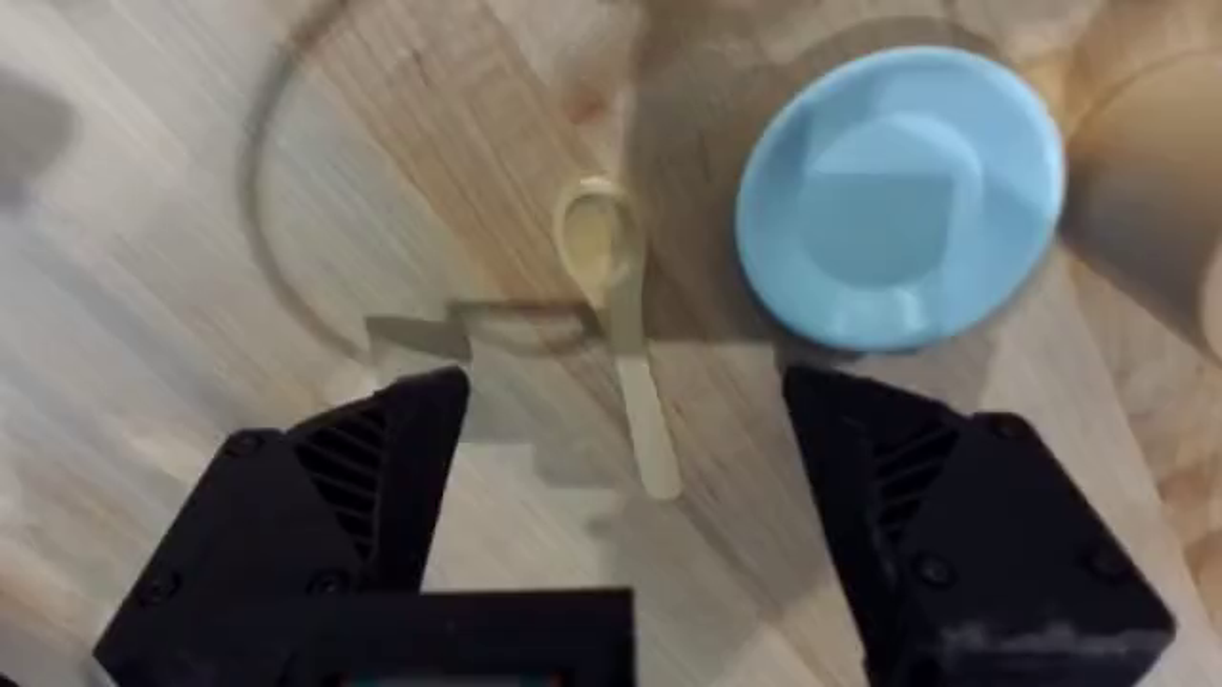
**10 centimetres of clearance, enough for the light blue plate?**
Yes.

